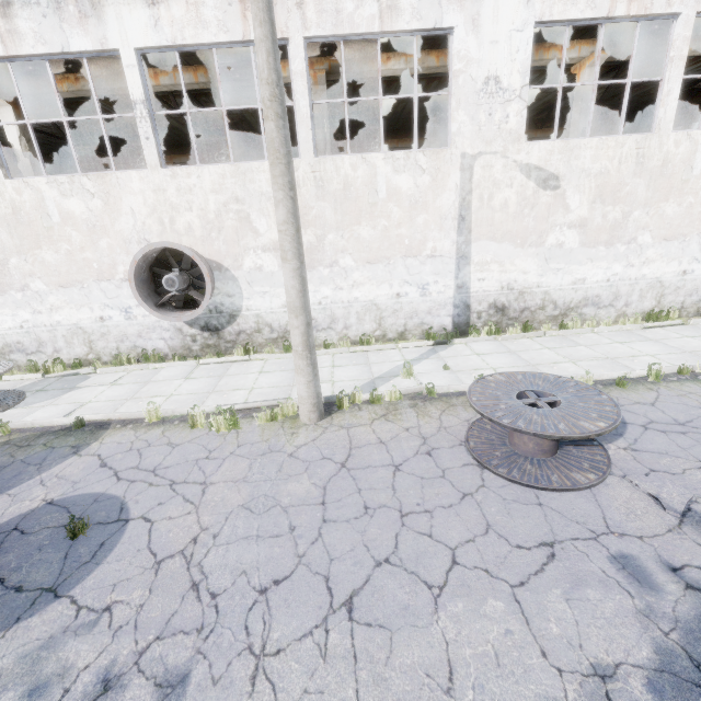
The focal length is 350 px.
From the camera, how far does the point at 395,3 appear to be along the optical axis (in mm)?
8422

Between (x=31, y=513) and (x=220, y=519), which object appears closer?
(x=220, y=519)

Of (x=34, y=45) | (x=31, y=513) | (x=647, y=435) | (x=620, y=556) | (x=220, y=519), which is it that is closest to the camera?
(x=620, y=556)

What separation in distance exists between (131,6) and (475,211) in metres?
9.81

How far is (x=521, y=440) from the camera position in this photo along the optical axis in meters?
5.45

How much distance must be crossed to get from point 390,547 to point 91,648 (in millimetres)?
3094

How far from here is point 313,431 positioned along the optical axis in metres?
6.64

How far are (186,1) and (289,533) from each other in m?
11.6

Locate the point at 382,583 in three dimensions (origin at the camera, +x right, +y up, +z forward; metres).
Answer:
(0.34, -2.49, 3.74)

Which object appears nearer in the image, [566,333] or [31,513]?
[31,513]

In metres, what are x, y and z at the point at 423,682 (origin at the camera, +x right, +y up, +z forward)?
(0.61, -2.76, 2.91)

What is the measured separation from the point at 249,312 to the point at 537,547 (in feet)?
30.2

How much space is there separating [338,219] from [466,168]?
3.77 metres

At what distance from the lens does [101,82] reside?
11.0 metres

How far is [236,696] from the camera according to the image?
2.92 m

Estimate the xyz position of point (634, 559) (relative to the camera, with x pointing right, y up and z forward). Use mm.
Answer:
(3079, -2260, 3797)

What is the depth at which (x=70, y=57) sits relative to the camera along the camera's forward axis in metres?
8.60

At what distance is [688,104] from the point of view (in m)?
21.3

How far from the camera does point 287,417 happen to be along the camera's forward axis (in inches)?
283

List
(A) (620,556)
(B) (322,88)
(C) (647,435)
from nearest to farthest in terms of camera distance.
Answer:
(A) (620,556) < (C) (647,435) < (B) (322,88)

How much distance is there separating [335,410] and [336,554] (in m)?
3.43

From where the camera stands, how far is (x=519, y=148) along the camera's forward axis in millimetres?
9578

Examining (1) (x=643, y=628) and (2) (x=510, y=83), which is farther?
(2) (x=510, y=83)
